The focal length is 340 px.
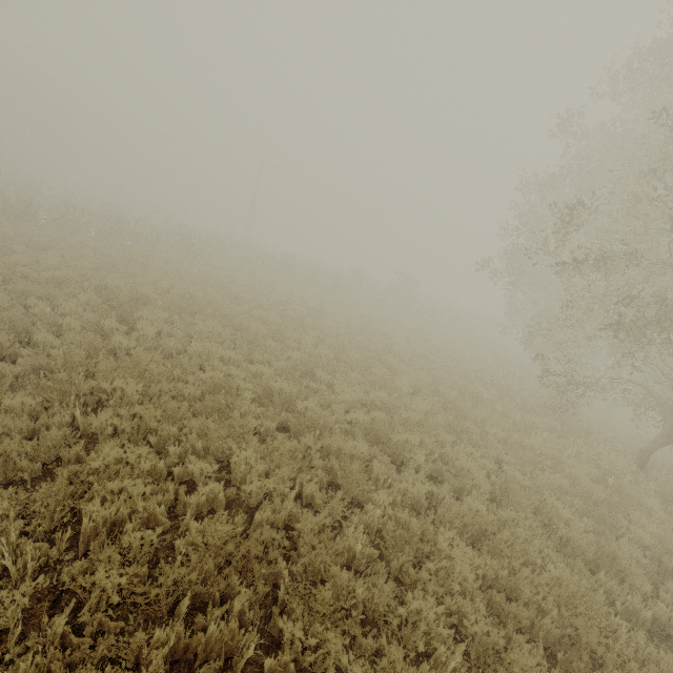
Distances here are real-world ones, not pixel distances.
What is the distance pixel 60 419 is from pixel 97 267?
37.0 feet

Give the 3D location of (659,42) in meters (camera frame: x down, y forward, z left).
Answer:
(-11.16, 12.78, -12.28)

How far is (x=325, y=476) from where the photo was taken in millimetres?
5742

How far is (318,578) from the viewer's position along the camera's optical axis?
13.4 feet

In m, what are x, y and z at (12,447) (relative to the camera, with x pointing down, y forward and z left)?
(1.33, 4.04, 3.89)

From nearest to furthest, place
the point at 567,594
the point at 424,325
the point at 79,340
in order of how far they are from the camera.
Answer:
the point at 567,594
the point at 79,340
the point at 424,325

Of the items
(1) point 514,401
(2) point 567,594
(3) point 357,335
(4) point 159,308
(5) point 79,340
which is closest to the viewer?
(2) point 567,594

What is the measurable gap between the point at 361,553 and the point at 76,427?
478cm

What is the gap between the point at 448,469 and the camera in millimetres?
7094

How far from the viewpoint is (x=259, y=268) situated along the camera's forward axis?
2659 centimetres

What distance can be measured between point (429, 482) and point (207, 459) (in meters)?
4.35

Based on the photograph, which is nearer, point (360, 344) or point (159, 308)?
point (159, 308)

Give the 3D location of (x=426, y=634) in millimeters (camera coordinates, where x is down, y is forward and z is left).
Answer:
(3004, 3391, -906)

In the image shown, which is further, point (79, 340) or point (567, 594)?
point (79, 340)

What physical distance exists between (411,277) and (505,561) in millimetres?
31780

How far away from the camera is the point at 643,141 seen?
9289 millimetres

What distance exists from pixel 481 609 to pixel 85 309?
1067 centimetres

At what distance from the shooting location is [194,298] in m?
12.7

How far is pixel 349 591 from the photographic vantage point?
384 centimetres

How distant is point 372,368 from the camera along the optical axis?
475 inches

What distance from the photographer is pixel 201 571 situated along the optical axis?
11.7 feet

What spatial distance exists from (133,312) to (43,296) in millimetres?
2157

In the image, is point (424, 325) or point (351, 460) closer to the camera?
point (351, 460)
